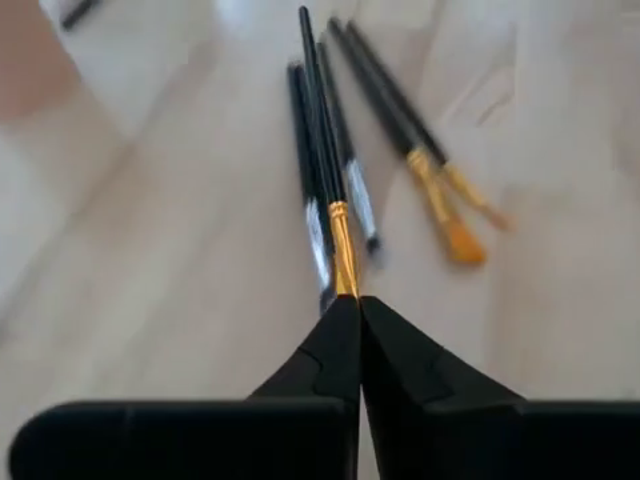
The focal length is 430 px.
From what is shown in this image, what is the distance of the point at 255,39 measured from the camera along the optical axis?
269mm

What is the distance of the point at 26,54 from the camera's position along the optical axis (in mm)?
233

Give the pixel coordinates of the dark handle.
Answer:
(315,108)

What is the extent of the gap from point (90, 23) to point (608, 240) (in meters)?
0.337

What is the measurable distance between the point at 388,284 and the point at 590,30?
20.6cm

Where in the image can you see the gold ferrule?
(343, 260)

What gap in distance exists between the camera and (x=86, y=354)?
0.517ft

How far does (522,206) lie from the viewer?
0.180m

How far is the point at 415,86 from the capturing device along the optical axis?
0.230 meters

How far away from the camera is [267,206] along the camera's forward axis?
191 mm

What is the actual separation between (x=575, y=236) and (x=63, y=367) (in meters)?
0.200

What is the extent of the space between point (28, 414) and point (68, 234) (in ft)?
0.255

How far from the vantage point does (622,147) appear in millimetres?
193

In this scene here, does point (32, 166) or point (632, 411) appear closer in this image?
point (632, 411)

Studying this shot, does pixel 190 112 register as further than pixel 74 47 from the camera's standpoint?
No

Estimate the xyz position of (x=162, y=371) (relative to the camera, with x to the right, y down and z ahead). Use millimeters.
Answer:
(-56, 46, 151)

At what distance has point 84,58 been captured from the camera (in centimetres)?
27.4

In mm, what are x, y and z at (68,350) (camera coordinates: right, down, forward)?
(-93, 41, 159)

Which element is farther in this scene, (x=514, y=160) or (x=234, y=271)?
(x=514, y=160)
